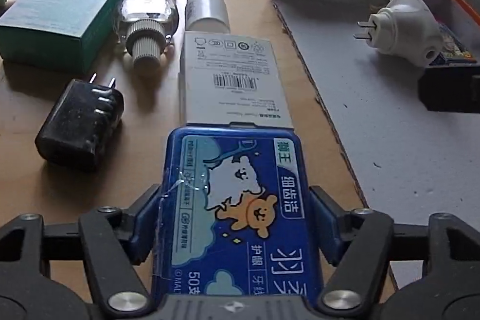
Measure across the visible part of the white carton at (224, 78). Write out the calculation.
Real size ≈ 5.5 cm
Edge pixels: (180, 77), (280, 81)
Apparent size = √((280 - 180)² + (81 - 77)²) = 100 px
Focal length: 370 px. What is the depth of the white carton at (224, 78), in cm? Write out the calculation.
Depth = focal length × real size / apparent size = 370 × 5.5 / 100 = 20.4 cm
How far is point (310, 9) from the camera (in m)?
0.32
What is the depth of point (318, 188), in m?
0.13
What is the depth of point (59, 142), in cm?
15.6
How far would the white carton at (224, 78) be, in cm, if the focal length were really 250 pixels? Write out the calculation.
Depth = focal length × real size / apparent size = 250 × 5.5 / 100 = 13.8 cm
